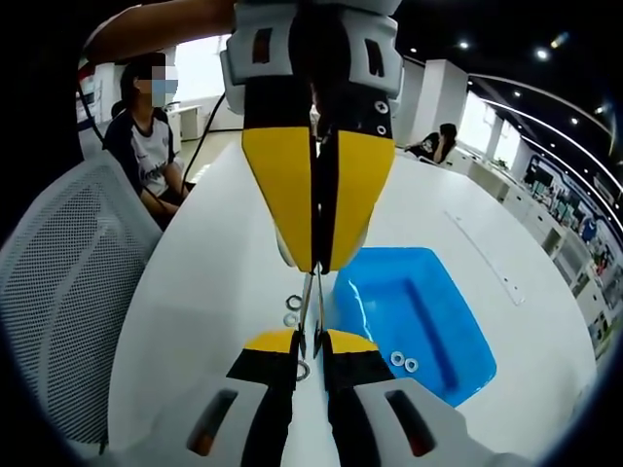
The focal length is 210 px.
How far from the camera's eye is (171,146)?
0.693 meters

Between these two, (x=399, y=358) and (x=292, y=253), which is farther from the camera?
(x=399, y=358)

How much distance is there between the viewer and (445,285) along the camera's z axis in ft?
0.595

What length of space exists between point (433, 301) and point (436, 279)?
0.025 meters

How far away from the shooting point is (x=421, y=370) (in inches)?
5.82

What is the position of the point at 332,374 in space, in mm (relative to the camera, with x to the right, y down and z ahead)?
(7, 53, 67)

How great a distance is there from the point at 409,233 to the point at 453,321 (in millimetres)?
195

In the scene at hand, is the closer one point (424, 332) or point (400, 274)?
point (424, 332)

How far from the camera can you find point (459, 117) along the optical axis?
3.011 metres

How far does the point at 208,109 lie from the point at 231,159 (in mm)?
4440

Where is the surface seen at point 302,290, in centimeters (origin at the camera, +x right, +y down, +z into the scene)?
(-1.2, 5.6, 21.4)

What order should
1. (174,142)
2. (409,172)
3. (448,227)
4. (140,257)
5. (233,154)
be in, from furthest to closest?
1. (174,142)
2. (409,172)
3. (233,154)
4. (448,227)
5. (140,257)

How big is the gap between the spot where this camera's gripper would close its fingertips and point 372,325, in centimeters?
8.6

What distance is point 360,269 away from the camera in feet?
0.684

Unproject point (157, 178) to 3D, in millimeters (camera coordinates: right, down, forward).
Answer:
(-638, -242, 637)

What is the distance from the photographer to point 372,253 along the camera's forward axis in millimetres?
199

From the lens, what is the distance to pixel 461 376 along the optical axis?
12.7 centimetres

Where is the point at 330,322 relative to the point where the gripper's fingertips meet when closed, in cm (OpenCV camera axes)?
(1.2, 2.0, 6.2)

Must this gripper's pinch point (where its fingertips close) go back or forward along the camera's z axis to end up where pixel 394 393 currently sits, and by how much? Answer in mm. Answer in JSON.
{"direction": "back", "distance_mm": 74}

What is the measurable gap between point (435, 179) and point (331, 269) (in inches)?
29.59

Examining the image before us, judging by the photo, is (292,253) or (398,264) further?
(398,264)

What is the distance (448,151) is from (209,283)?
242.3 cm

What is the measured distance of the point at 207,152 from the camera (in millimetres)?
2798

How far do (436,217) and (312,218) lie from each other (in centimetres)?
43.3

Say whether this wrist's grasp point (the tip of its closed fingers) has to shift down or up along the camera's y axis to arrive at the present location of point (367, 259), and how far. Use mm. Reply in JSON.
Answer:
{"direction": "up", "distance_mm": 40}

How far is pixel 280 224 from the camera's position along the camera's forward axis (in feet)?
0.201

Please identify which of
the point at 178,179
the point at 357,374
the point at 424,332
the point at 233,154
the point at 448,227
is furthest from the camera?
the point at 178,179
